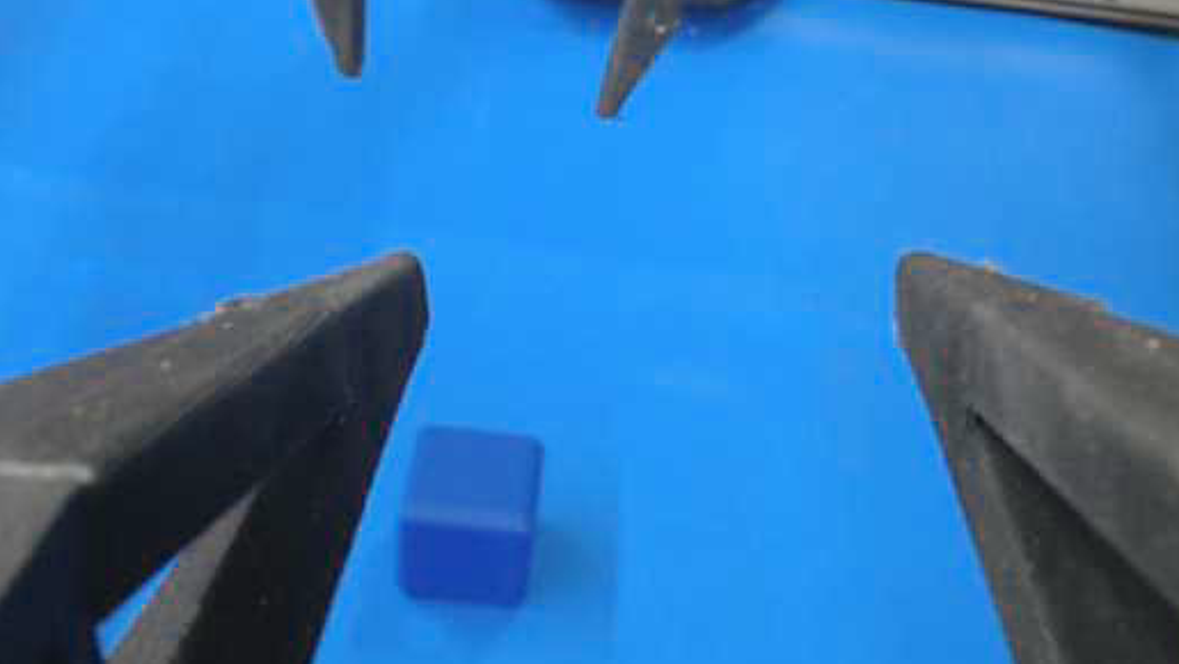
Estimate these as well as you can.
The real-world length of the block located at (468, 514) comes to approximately 5.5 centimetres.
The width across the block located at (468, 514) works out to 3.8 centimetres.
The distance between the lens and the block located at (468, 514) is 42.6 centimetres.
